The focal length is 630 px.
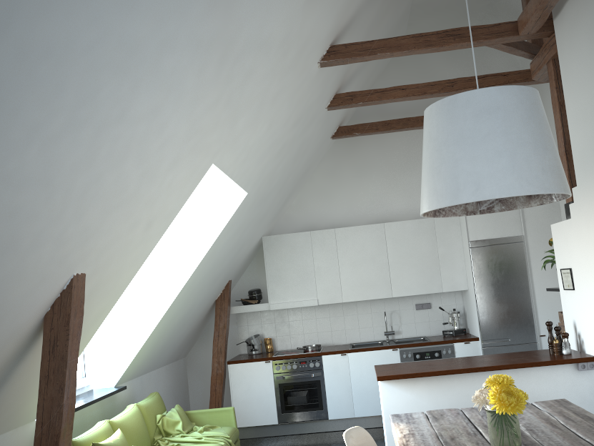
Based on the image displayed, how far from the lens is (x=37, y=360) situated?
3.72 metres

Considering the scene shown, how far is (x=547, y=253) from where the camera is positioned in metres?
7.20

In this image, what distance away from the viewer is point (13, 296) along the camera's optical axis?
2978mm

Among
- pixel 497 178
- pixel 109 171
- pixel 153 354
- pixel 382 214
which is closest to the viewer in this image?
pixel 497 178

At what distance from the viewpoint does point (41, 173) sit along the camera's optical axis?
2.55 meters

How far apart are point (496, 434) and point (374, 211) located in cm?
536

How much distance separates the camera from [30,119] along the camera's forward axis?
2277mm

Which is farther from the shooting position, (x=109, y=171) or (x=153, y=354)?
(x=153, y=354)

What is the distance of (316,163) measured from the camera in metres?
8.09

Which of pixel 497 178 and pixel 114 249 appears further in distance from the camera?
pixel 114 249

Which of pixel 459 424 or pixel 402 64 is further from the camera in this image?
pixel 402 64

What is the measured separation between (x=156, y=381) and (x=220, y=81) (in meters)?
4.33

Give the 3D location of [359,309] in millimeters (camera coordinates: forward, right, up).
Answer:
(8065, 803, -1108)

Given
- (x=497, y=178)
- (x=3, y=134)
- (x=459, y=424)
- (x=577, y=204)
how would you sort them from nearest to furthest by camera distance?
(x=3, y=134) → (x=497, y=178) → (x=459, y=424) → (x=577, y=204)

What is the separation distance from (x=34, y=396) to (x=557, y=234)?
4.28 meters

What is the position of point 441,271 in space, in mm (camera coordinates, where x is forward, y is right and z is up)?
(7565, 1726, -577)

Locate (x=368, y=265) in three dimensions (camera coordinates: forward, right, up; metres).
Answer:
(7.65, 0.86, -0.51)

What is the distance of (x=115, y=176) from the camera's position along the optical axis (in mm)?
3170

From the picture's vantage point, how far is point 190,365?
820cm

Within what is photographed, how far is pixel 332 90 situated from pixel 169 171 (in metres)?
2.98

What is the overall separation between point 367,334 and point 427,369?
2.94 metres

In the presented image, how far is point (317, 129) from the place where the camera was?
22.5 ft

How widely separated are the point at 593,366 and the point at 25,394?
13.3ft
